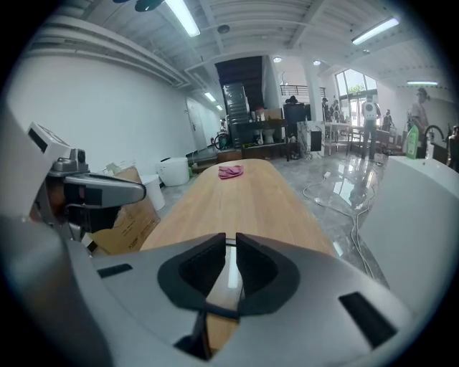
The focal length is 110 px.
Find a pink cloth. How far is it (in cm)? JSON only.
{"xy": [232, 172], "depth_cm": 62.5}
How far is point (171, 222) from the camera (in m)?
0.33
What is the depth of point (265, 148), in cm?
238.6
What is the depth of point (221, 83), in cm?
255.4
